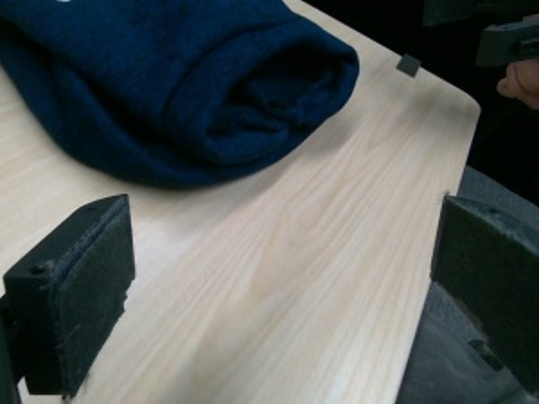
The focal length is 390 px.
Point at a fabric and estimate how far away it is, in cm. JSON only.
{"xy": [178, 79], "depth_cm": 18.8}
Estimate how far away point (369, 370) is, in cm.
16.3
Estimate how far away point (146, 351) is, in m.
0.142
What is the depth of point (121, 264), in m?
0.090
